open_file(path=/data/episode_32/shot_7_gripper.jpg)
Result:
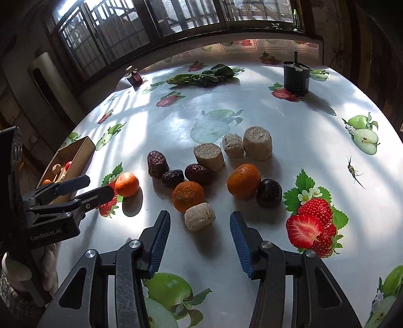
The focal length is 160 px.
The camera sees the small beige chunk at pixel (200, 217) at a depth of 12.3cm.
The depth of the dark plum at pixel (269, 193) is 12.5cm.
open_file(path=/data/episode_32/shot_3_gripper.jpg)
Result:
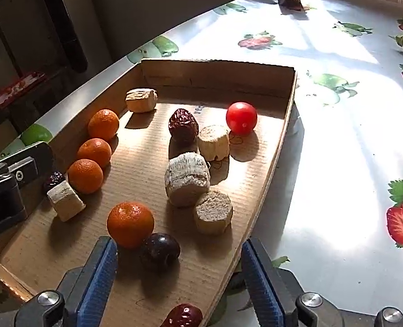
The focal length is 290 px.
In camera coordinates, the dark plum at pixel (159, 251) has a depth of 17.3cm.
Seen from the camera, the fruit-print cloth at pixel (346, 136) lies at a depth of 25.0cm.
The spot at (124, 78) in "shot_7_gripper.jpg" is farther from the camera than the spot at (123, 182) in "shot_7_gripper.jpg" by 41.7cm.
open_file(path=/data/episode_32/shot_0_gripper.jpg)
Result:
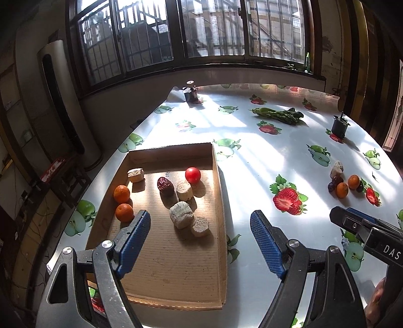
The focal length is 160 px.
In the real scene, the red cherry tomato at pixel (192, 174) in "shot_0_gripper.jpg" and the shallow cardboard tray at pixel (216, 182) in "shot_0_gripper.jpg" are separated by 4.6cm, point to point.
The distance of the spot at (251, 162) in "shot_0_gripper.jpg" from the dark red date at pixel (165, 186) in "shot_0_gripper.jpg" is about 18.6cm.
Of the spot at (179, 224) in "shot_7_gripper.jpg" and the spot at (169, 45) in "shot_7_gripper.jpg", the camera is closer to the spot at (179, 224) in "shot_7_gripper.jpg".
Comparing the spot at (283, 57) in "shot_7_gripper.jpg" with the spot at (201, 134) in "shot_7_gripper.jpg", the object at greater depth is the spot at (283, 57) in "shot_7_gripper.jpg".
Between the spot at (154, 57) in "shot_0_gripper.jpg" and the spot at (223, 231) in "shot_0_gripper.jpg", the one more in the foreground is the spot at (223, 231) in "shot_0_gripper.jpg".
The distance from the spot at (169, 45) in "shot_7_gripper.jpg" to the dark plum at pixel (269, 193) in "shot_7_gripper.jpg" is 136.2cm.
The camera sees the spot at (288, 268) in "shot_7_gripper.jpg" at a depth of 6.2cm.
